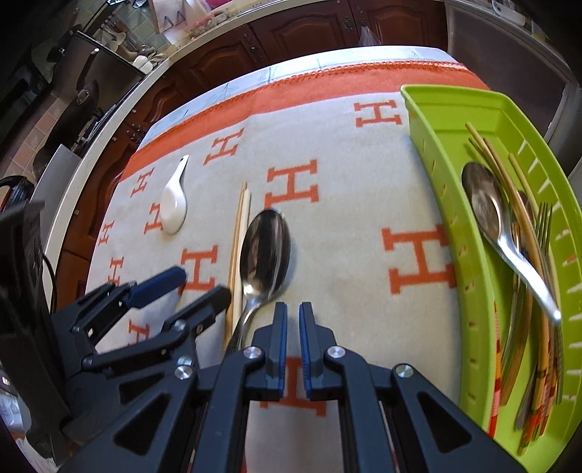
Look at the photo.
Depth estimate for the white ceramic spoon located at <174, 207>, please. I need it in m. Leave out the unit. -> 0.21
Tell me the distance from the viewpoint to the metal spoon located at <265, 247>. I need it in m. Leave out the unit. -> 0.14
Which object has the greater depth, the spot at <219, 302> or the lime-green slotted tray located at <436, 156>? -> spot at <219, 302>
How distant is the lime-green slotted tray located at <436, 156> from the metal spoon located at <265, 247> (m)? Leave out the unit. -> 0.12
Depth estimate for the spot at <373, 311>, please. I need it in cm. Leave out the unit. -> 12
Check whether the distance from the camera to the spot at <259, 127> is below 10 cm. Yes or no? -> no
